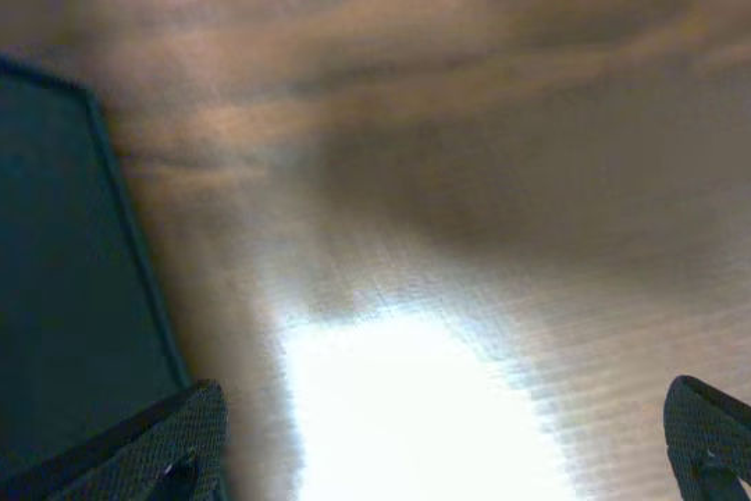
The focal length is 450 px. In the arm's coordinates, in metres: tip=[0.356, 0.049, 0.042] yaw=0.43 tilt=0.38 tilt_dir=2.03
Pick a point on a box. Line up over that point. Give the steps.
Box: at (60, 265)
Spot straight below the gripper: (440, 345)
Gap right in the picture: about -0.100 m
Gap up in the picture: about 0.029 m
Picture right, in the arm's axes = (cos(yaw), sin(yaw)) = (cos(0.43), sin(0.43)) = (0.909, 0.417)
Picture up, in the arm's axes = (-sin(yaw), cos(yaw)) = (-0.417, 0.909)
Move = gap right * picture right + gap up * picture up = -0.100 * (0.909, 0.417) + 0.029 * (-0.417, 0.909) = (-0.103, -0.015) m
Target = tip + move = (0.356, 0.049) + (-0.103, -0.015) = (0.253, 0.034) m
Length of the move = sqrt((-0.103)^2 + (-0.015)^2) = 0.104 m
Lined up before moving (within 0.02 m)? 0.104 >= 0.02, so no
